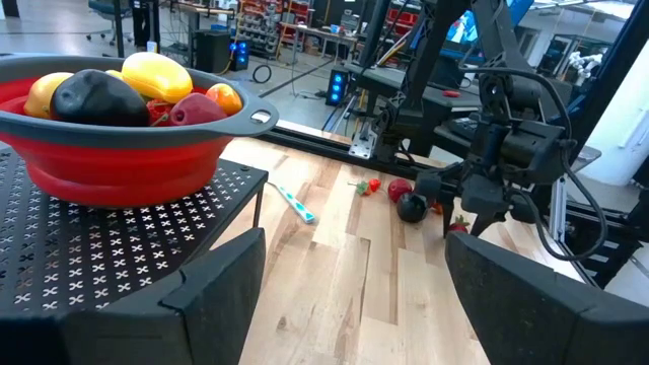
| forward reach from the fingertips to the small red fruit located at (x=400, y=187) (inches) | 15.2 |
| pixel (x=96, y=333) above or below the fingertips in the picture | below |
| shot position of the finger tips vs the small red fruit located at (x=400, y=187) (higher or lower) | lower |
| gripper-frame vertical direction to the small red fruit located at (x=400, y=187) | down |
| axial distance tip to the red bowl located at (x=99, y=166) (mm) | 90 |
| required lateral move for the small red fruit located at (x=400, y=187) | right |
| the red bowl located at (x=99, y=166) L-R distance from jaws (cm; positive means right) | -14.7 |
